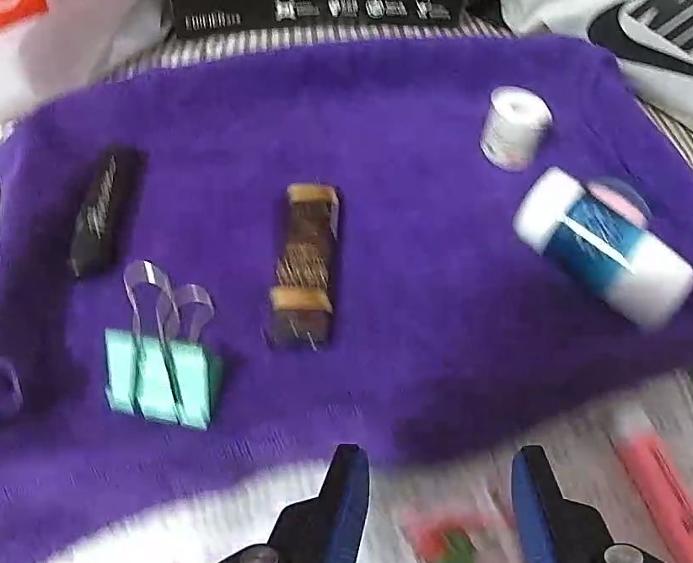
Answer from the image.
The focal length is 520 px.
please estimate depth for the point at (423, 405)
(1) 5.9 in
(2) 1.3 in
(3) 2.7 in
Answer:
(1) 5.9 in
I want to know how far the point at (190, 511) is from the camera.
(1) 6.5 in
(2) 27.5 in
(3) 13.4 in
(4) 3.2 in
Answer:
(1) 6.5 in
the depth at the purple towel @ (381, 216)?
(1) 6.5 in
(2) 9.2 in
Answer:
(2) 9.2 in
How far into the scene is the point at (637, 553), counting from the camera?
(1) 4.7 in
(2) 1.4 in
(3) 0.8 in
(4) 2.6 in
Answer:
(4) 2.6 in
Which of the point at (410, 290) and the point at (481, 166) is at the front, depth-wise?
(1) the point at (481, 166)
(2) the point at (410, 290)
Answer:
(2) the point at (410, 290)
camera to the point at (620, 378) longer than camera to the point at (87, 75)?
(1) No
(2) Yes
Answer:
(1) No
Distance from the purple towel @ (381, 216) to the point at (620, 378)?
(1) 10.2 in
(2) 2.4 in
(3) 4.9 in
Answer:
(3) 4.9 in
